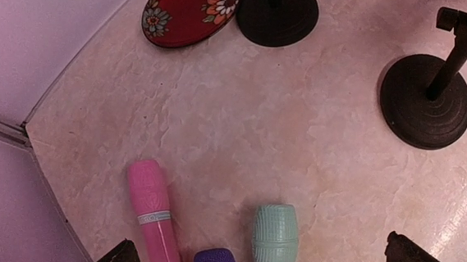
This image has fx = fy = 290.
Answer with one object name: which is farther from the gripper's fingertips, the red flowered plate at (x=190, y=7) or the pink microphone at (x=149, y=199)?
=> The red flowered plate.
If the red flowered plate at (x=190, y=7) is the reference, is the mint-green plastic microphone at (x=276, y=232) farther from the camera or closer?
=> Closer.
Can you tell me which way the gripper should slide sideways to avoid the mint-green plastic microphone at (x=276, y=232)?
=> Left.
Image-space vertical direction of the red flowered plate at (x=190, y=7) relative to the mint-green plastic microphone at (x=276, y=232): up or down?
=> Up.
